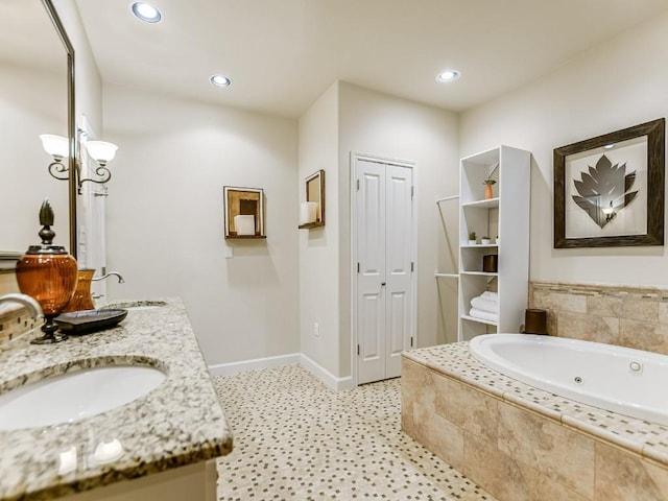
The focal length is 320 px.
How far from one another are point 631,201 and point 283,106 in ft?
9.64

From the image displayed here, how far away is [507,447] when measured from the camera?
151 cm

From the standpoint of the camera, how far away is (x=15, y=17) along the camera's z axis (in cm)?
113

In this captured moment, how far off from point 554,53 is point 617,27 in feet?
1.17

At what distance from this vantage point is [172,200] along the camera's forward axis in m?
2.97

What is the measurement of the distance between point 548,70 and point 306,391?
333 centimetres

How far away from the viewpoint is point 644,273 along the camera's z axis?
2084 millimetres

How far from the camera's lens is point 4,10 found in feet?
3.48

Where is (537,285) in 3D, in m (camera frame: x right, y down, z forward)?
(1.68, 0.29, 2.67)

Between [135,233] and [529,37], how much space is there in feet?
11.2

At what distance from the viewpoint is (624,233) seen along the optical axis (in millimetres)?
2166

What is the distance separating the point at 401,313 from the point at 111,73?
10.6 ft

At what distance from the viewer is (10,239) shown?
1.10 m

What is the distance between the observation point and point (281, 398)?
105 inches

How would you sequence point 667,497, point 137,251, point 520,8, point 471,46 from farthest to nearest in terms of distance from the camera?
1. point 137,251
2. point 471,46
3. point 520,8
4. point 667,497

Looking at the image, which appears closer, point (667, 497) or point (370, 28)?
point (667, 497)

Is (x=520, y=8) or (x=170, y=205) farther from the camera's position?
(x=170, y=205)

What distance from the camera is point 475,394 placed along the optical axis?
1.67 m

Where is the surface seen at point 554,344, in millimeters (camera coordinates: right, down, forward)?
(1575, 674, 2311)

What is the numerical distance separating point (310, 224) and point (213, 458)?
263 cm

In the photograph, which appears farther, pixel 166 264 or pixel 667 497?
pixel 166 264

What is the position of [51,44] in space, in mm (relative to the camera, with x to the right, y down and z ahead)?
(-1271, -928, 1457)

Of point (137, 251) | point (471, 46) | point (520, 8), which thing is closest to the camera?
point (520, 8)
